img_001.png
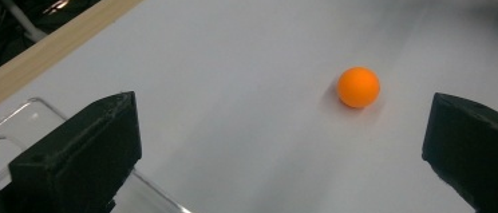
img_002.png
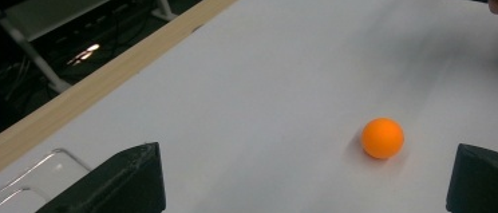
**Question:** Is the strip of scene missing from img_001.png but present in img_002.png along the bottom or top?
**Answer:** Top.

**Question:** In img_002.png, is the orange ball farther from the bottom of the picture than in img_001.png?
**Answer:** No.

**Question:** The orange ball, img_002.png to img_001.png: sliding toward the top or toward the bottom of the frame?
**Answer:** Toward the top.

